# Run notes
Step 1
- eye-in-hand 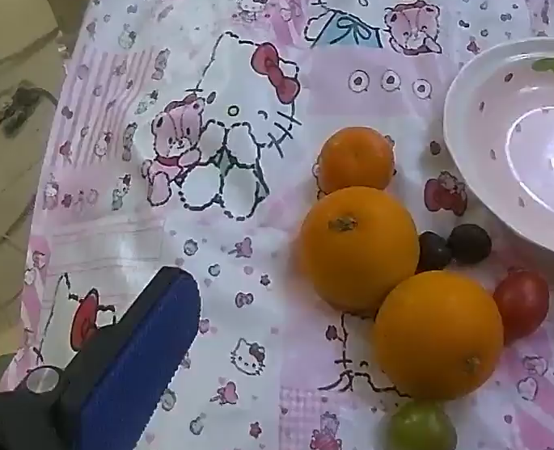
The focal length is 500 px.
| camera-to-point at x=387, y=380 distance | 0.24 meters. |
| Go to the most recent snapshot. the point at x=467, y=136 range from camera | 0.30 meters. |
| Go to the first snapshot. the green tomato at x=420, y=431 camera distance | 0.21 meters. |
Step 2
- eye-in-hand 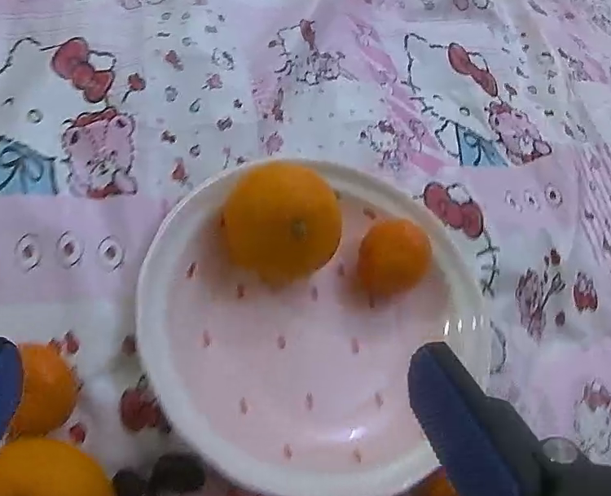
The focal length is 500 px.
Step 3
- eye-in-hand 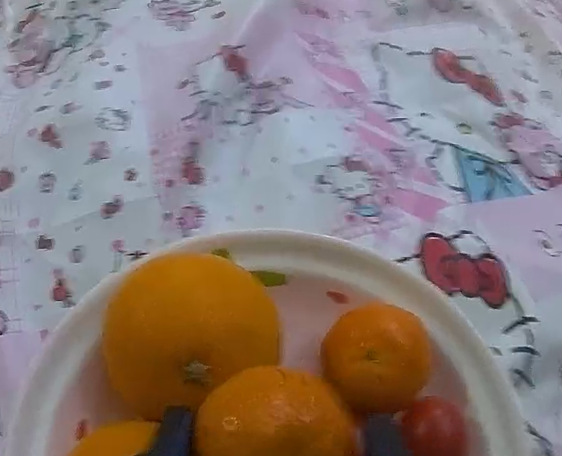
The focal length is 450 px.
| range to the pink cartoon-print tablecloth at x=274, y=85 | 0.25 meters. |
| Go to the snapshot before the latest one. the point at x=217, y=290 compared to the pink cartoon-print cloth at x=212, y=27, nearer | The point at x=217, y=290. |
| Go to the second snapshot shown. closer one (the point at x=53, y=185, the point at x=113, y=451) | The point at x=113, y=451. |
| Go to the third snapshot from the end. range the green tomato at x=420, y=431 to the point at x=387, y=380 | 0.04 meters. |
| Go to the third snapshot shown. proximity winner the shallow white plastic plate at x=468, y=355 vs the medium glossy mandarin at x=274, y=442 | The medium glossy mandarin. |
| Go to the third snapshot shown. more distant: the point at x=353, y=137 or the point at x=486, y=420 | The point at x=353, y=137. |
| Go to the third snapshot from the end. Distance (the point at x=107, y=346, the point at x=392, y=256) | 0.17 meters. |
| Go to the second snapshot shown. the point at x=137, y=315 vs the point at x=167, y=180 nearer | The point at x=137, y=315. |
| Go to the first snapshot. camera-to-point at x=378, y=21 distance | 0.36 meters. |
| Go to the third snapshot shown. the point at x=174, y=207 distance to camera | 0.20 meters. |
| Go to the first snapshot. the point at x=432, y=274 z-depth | 0.23 meters. |
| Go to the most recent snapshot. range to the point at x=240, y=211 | 0.21 meters. |
